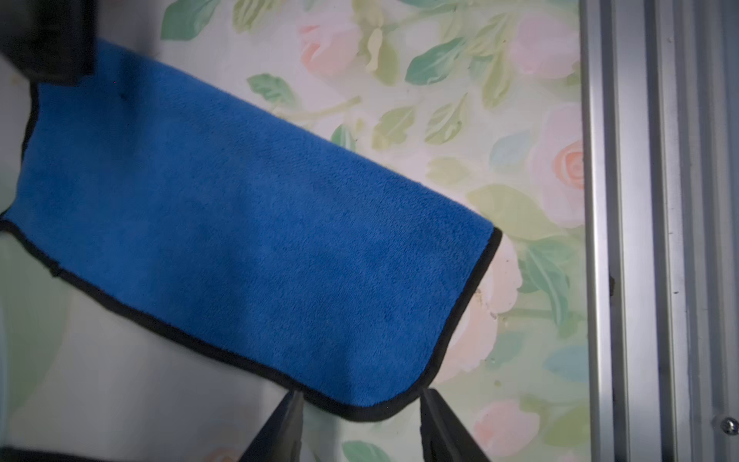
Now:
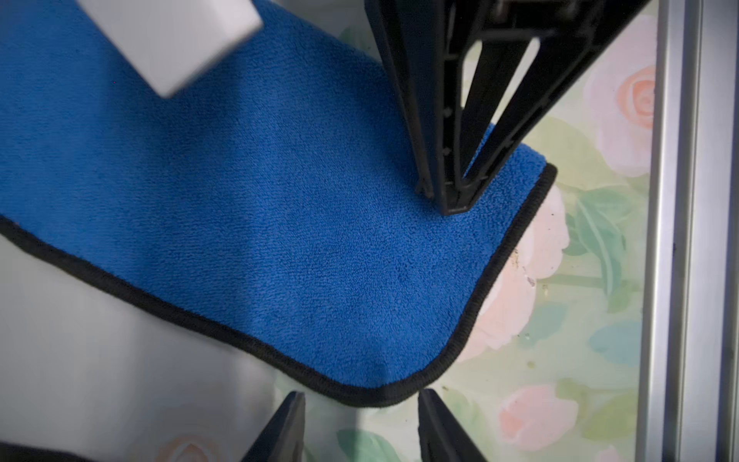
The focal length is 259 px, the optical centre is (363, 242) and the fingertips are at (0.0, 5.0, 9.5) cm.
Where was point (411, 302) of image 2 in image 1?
[395, 337]
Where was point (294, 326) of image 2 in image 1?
[305, 359]
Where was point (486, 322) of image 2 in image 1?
[457, 350]
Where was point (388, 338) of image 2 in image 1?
[379, 366]
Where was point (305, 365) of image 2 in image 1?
[314, 389]
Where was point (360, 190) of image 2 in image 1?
[352, 251]
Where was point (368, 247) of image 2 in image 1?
[360, 295]
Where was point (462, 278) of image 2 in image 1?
[434, 317]
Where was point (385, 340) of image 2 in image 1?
[376, 368]
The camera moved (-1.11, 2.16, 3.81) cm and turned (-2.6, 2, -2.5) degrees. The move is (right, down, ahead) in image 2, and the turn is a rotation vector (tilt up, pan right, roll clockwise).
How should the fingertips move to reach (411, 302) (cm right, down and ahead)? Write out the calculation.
Match in image 1: (395, 337)
Lens distortion: small
With the camera's turn undone = (395, 337) rotated by (2.6, -2, 2.5) degrees = (382, 325)
Disparity in x = 382 − 411 = -29 px
Pixels from centre = 382 − 363 = 19 px
Depth = (focal length × move right − pixels from centre × move ahead) ÷ disparity = (259 × (-1.11) − 19 × 3.81) ÷ (-29) = (-287.49 − 72.39) ÷ (-29) = -359.88 ÷ (-29) = 12.4 cm
Right of the camera ≈ 2.3 cm
Down from the camera ≈ 2.7 cm
From the fingertips = (right, down, depth) − fingertips = (2.3, 2.7, 12.4) − (0.0, 5.0, 9.5) = (2.3, -2.3, 2.9) cm
Between the fingers? no
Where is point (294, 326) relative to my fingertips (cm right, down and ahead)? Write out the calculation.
Match in image 1: (305, 359)
Lens distortion: small, but non-square pixels can throw off triangulation
Depth ≈ 13.0 cm
Right of the camera ≈ -3.5 cm
Down from the camera ≈ 4.0 cm
From the fingertips = (right, down, depth) − fingertips = (-3.5, 4.0, 13.0) − (0.0, 5.0, 9.5) = (-3.5, -1.0, 3.5) cm
Between the fingers? no
